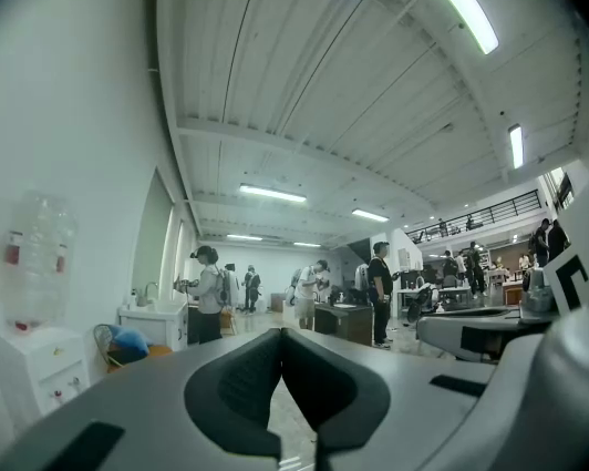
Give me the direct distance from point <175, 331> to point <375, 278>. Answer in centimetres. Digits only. 290.0
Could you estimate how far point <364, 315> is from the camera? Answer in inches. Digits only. 88.0
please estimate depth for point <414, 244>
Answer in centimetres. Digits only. 553.4
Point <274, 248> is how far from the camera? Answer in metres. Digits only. 5.903
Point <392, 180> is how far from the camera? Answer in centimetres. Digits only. 329.0
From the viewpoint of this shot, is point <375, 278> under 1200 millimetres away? No.
